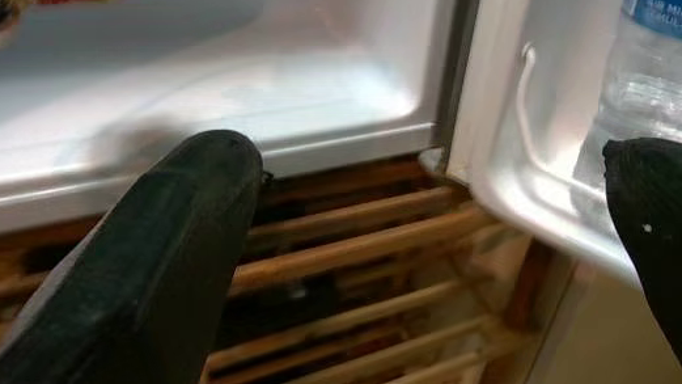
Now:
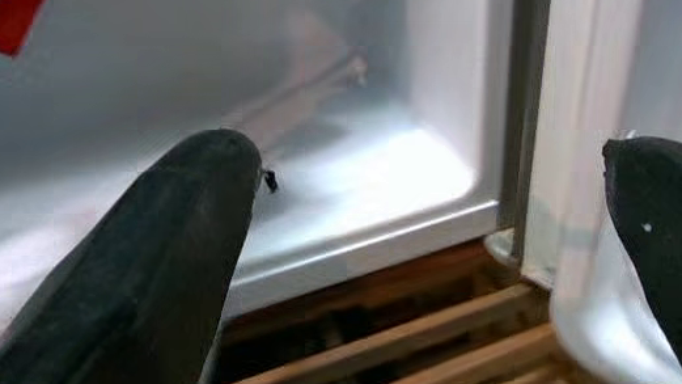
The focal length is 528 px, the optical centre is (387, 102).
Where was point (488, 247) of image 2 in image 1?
[422, 161]
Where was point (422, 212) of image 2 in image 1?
[371, 126]
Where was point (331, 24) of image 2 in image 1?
out of view
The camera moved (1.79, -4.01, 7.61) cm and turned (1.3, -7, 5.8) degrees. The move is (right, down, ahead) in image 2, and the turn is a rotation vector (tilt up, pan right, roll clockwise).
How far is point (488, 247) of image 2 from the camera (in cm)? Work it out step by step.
In image 1: (422, 161)
Lens distortion: small
With the camera's turn undone = (422, 161) rotated by (-1.3, 7, -5.8) degrees = (494, 167)
Shift in y = 167 − 247 = -80 px
Pixels from centre = 167 − 102 = 65 px
Depth = (focal length × move down − pixels from centre × move ahead) / shift = (528 × (-4.01) − 65 × 7.61) / (-80) = (-2117.28 − 494.65) / (-80) = -2611.93 / (-80) = 32.6 cm
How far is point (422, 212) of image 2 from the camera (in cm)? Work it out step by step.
In image 1: (371, 126)
Lens distortion: small
With the camera's turn undone = (371, 126) rotated by (-1.3, 7, -5.8) degrees = (439, 136)
Shift in y = 136 − 212 = -76 px
Pixels from centre = 136 − 102 = 34 px
Depth = (focal length × move down − pixels from centre × move ahead) / shift = (528 × (-4.01) − 34 × 7.61) / (-76) = (-2117.28 − 258.74) / (-76) = -2376.02 / (-76) = 31.3 cm
